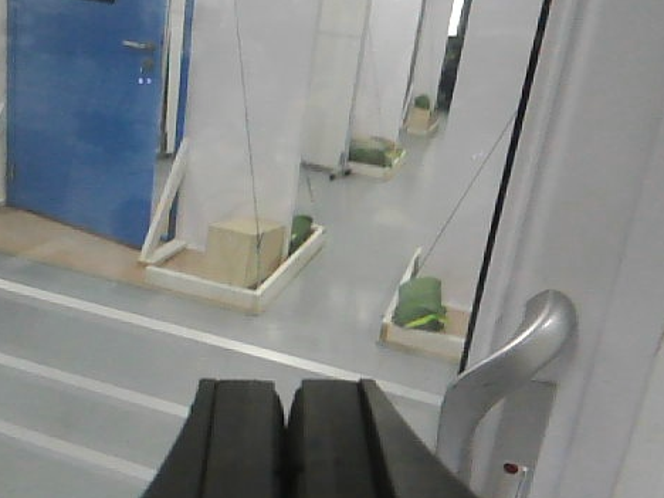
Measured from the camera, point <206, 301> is 51.6 cm away.
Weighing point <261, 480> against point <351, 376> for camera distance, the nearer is point <261, 480>.
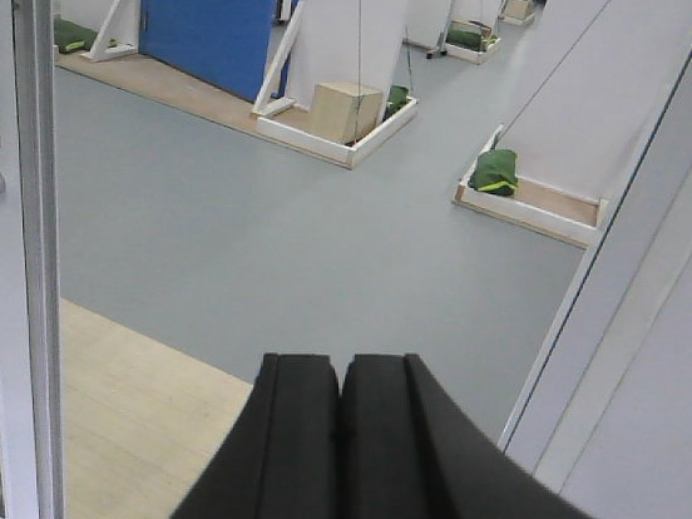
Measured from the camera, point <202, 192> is 243.5 cm away.
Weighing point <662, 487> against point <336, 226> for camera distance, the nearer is point <662, 487>.
